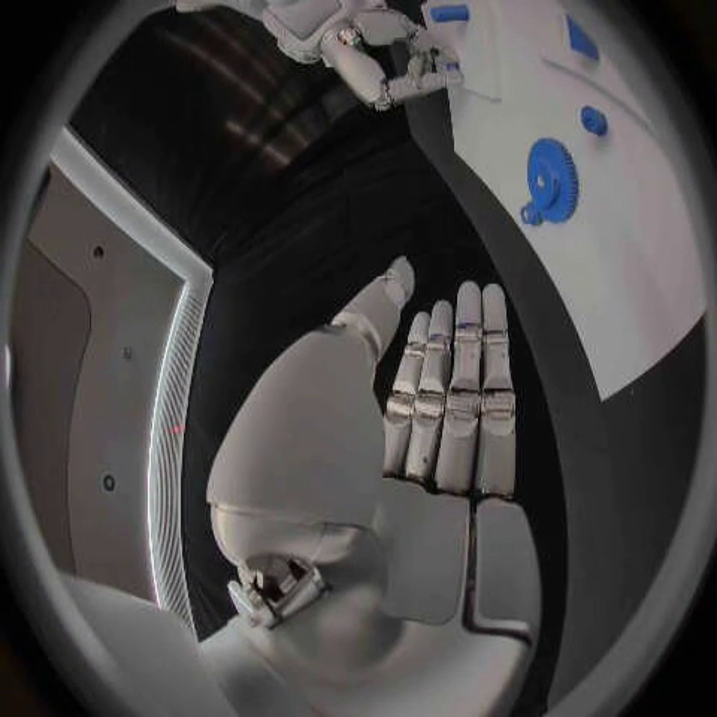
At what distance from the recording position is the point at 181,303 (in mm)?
1142

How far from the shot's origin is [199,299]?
129.5 centimetres

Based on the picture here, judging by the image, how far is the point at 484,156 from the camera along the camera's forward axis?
0.619 feet

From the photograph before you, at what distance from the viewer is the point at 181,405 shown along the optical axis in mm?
1003

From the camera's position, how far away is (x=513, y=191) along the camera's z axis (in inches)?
6.57

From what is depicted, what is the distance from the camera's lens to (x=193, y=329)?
3.930ft

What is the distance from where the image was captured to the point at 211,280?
143.5cm
